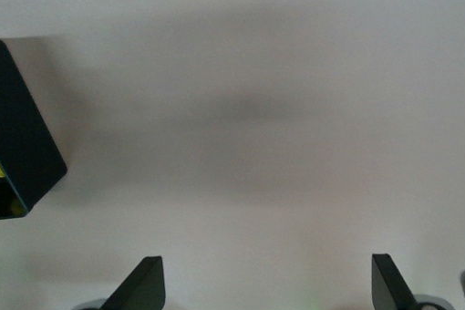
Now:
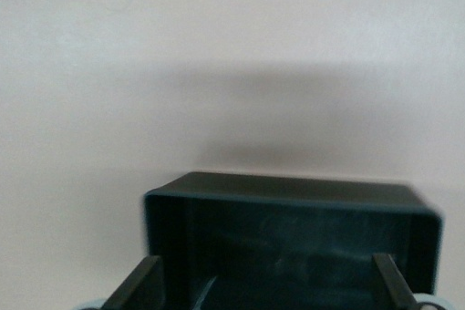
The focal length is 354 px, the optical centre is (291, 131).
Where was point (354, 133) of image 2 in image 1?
out of view
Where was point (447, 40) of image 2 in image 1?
out of view
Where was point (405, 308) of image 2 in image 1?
on the gripper
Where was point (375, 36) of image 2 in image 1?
out of view
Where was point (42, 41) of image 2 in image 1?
out of view
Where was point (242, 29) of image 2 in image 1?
out of view
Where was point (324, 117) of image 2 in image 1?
out of view
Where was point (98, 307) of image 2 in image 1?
on the gripper
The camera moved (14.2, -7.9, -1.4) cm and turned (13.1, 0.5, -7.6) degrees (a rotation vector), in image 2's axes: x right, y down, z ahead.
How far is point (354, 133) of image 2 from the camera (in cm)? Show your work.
In image 1: out of view, so can't triangulate
Depth by eye ≈ 44.5 cm
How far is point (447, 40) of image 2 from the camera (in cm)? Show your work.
In image 1: out of view, so can't triangulate
Depth by eye ≈ 41.2 cm
